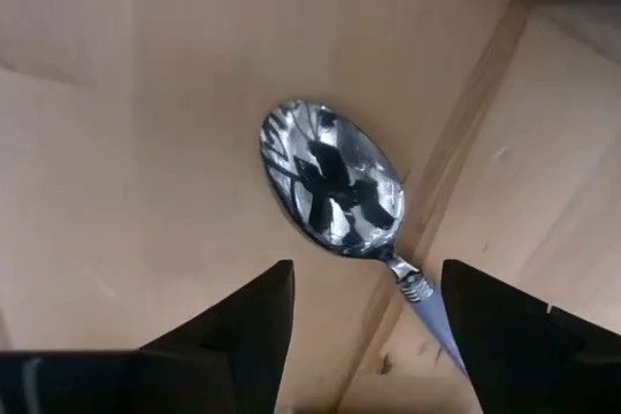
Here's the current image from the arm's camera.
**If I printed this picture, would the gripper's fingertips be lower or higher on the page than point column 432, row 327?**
Higher

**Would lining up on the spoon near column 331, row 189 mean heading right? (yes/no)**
No

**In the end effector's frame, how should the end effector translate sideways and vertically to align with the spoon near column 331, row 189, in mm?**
left 13, up 23

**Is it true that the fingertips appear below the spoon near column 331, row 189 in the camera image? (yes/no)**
Yes

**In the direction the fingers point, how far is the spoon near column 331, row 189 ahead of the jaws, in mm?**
9

